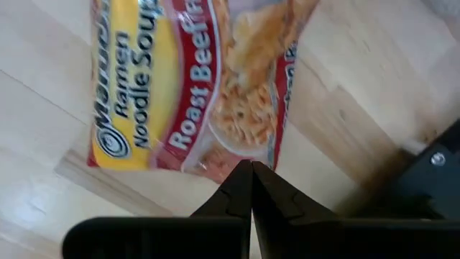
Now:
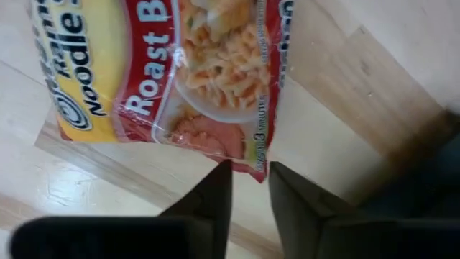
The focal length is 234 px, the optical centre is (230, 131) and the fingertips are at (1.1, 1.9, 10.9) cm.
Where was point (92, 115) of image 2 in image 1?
[134, 147]
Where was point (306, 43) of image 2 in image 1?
[300, 95]
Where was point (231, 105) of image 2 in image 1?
[249, 142]
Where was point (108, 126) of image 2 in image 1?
[145, 156]
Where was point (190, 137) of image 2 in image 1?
[214, 167]
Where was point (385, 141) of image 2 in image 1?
[357, 171]
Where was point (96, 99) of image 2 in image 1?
[145, 135]
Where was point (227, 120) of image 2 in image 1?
[244, 154]
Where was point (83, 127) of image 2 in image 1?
[119, 156]
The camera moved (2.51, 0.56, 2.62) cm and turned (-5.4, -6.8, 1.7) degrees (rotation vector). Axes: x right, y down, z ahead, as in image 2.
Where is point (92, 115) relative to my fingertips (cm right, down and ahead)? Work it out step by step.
Same point in image 1: (134, 147)
Lens distortion: small
Corrected for the turn = (134, 147) rotated by (5.4, 6.8, -1.7) degrees = (165, 127)
Parallax in x = 165 - 92 = 73 px
Pixels from centre = 165 - 230 = -65 px
Depth = (focal length × move right - pixels from centre × move ahead) / parallax = (234 × 2.51 - (-65) × 2.62) / 73 = (587.34 - (-170.3)) / 73 = 757.64 / 73 = 10.4 cm
Right of the camera = (x - centre x) × depth / focal length = (92 - 230) × 10.4 / 234 = -6.1 cm
Down from the camera = (y - centre y) × depth / focal length = (115 - 131) × 10.4 / 234 = -0.7 cm
From the fingertips = (right, down, depth) - fingertips = (-6.1, -0.7, 10.4) - (1.1, 1.9, 10.9) = (-7.2, -2.6, -0.5) cm
Between the fingers? no
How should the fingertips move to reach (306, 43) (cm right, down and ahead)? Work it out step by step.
Same point in image 1: (300, 95)
Lens distortion: small
Corrected for the turn = (300, 95) rotated by (5.4, 6.8, -1.7) degrees = (332, 67)
Parallax in x = 332 - 306 = 26 px
Pixels from centre = 332 - 230 = 102 px
Depth = (focal length × move right - pixels from centre × move ahead) / parallax = (234 × 2.51 - 102 × 2.62) / 26 = (587.34 - 267.24) / 26 = 320.1 / 26 = 12.3 cm
Right of the camera = (x - centre x) × depth / focal length = (306 - 230) × 12.3 / 234 = 4.0 cm
Down from the camera = (y - centre y) × depth / focal length = (43 - 131) × 12.3 / 234 = -4.6 cm
From the fingertips = (right, down, depth) - fingertips = (4.0, -4.6, 12.3) - (1.1, 1.9, 10.9) = (2.9, -6.5, 1.4) cm
Between the fingers? no
